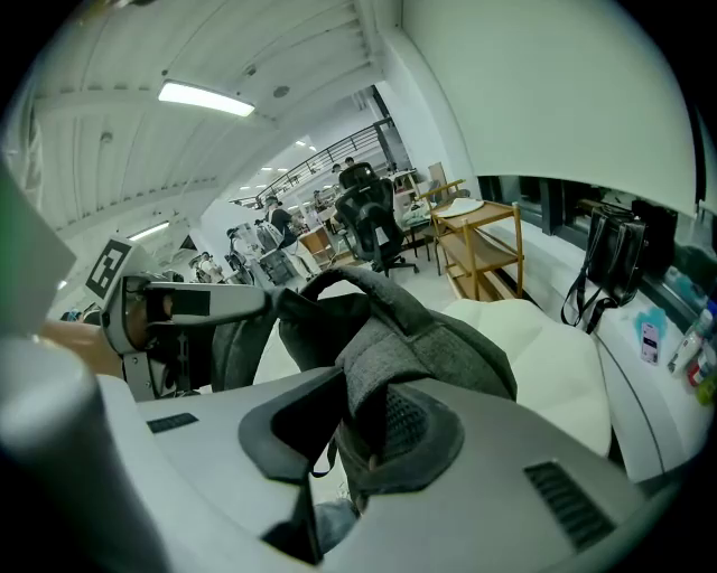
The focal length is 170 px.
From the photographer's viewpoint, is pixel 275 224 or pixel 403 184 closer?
pixel 275 224

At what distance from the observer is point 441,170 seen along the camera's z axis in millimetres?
1639

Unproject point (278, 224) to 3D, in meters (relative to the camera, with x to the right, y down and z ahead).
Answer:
(-1.140, -0.834, 2.281)

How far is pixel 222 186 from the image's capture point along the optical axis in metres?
2.827

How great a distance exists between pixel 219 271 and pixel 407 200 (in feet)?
13.928

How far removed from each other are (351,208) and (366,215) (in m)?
0.145

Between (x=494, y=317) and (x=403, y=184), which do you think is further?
(x=403, y=184)

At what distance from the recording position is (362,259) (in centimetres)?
164.3

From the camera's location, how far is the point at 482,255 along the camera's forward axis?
0.766 meters

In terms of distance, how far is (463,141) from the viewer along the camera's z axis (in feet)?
3.816

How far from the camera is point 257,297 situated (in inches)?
4.89

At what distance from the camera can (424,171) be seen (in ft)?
8.183

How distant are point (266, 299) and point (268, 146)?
12.003ft

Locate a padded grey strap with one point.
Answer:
(372, 356)

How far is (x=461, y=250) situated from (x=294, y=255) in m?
2.363

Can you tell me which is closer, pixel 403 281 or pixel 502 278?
pixel 502 278

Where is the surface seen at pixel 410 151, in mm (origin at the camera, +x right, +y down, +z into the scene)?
(1043, -2524, 2746)

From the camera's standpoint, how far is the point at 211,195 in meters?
2.885
